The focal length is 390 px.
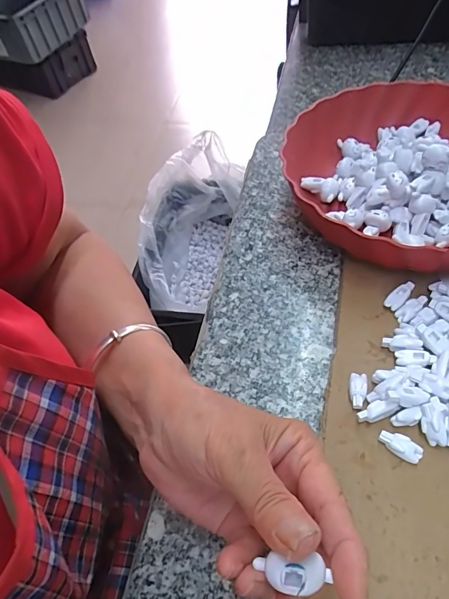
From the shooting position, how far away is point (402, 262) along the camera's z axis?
30.6 centimetres

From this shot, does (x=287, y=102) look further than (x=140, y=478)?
Yes

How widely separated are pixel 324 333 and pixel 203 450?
0.170 metres

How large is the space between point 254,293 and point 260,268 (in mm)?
29

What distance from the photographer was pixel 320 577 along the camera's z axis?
13.3 cm

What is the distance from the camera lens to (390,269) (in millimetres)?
324

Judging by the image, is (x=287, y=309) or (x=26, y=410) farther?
(x=287, y=309)

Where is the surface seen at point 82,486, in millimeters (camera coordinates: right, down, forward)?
(-73, 98, 197)

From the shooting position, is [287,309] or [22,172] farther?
[287,309]

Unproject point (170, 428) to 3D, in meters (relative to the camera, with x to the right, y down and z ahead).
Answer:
(-0.025, 0.062, 0.180)

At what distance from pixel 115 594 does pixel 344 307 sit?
26.5 centimetres

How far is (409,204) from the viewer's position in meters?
0.347

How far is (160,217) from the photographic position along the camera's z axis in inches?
50.18

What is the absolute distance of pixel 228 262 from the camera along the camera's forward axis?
0.368 m

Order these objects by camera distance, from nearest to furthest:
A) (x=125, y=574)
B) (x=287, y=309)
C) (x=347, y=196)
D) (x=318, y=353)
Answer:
(x=125, y=574) → (x=318, y=353) → (x=287, y=309) → (x=347, y=196)

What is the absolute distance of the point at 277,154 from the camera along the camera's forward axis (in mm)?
467

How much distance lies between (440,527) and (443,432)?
5.8 centimetres

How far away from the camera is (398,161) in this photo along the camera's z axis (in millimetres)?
378

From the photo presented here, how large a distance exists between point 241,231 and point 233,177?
0.956 metres

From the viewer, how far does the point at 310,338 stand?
0.303m

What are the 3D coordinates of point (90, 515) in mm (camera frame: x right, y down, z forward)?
(-71, 116, 199)

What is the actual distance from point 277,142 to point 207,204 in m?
0.856

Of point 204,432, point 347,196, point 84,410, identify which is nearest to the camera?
point 204,432
